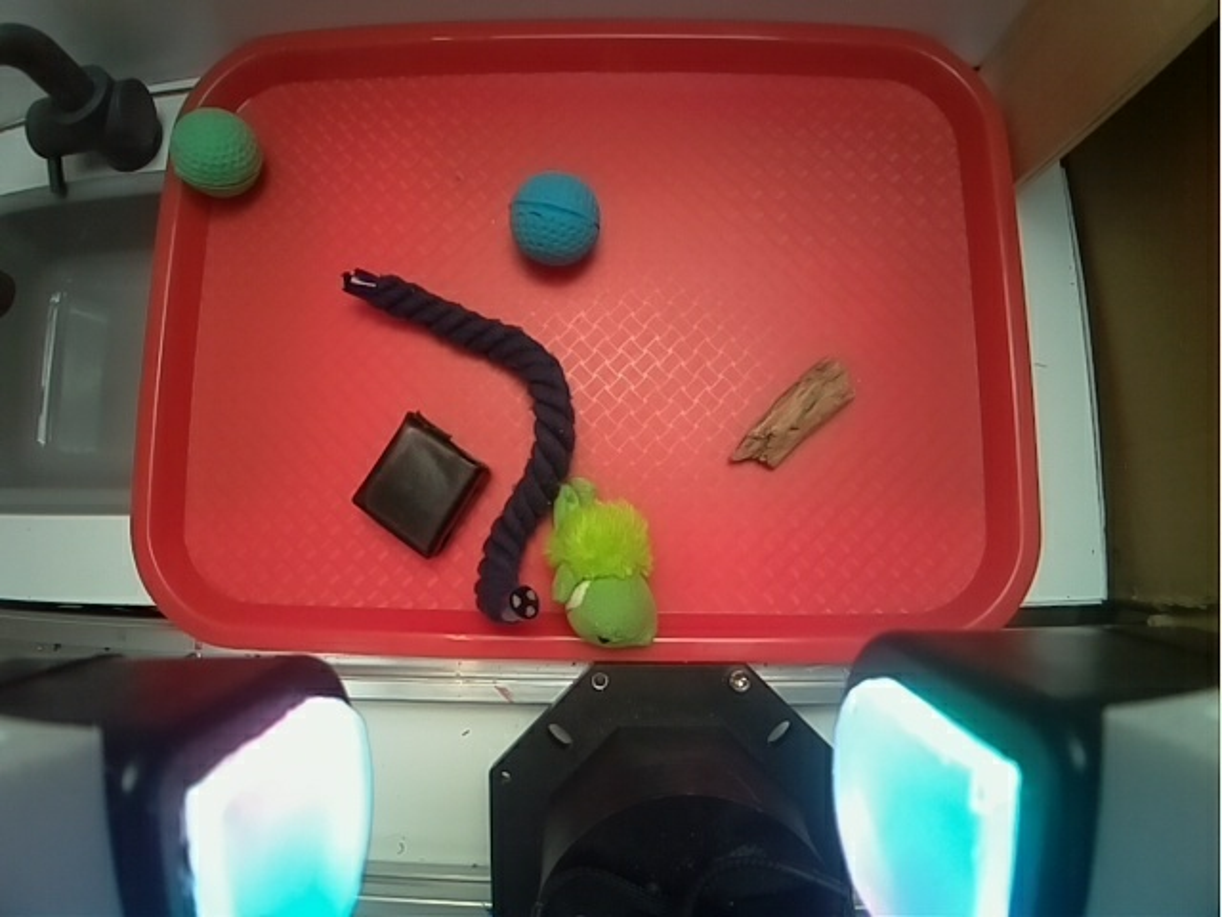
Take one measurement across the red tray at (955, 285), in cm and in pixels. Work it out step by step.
Actual span ≈ 40.6 cm
Edges: (145, 338), (1025, 347)
Span in the image = √((1025 − 145)² + (347 − 338)²) = 880 px
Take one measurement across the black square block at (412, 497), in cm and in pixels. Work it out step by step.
Actual span ≈ 4.7 cm
Edges: (391, 531), (451, 440)
Span in the image = √((451 − 391)² + (531 − 440)²) = 109 px
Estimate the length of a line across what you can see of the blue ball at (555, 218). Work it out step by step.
Actual span ≈ 4.1 cm
Edges: (555, 172), (555, 266)
Span in the image = 266 − 172 = 94 px
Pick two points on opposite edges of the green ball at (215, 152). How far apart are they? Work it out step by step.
Actual span ≈ 4.2 cm
Edges: (168, 152), (260, 152)
Span in the image = 260 − 168 = 92 px
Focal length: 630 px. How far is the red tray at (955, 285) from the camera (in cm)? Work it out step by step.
Depth = focal length × actual span ÷ span in the image = 630 × 40.6 ÷ 880 = 29.1 cm
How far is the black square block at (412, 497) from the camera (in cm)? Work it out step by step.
Depth = focal length × actual span ÷ span in the image = 630 × 4.7 ÷ 109 = 27.2 cm
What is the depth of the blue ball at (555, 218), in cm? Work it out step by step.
Depth = focal length × actual span ÷ span in the image = 630 × 4.1 ÷ 94 = 27.5 cm
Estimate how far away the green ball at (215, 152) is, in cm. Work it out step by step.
Depth = focal length × actual span ÷ span in the image = 630 × 4.2 ÷ 92 = 28.8 cm
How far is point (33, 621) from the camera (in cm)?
29.6
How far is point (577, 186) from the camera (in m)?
0.280
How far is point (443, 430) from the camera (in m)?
0.289
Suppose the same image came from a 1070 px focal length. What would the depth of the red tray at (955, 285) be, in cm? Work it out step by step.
Depth = focal length × actual span ÷ span in the image = 1070 × 40.6 ÷ 880 = 49.4 cm
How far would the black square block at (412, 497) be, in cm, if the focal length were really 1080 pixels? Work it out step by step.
Depth = focal length × actual span ÷ span in the image = 1080 × 4.7 ÷ 109 = 46.6 cm
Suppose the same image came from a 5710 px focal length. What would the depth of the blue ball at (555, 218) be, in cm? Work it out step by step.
Depth = focal length × actual span ÷ span in the image = 5710 × 4.1 ÷ 94 = 249.1 cm
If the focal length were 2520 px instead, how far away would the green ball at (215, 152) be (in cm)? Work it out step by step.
Depth = focal length × actual span ÷ span in the image = 2520 × 4.2 ÷ 92 = 115.0 cm
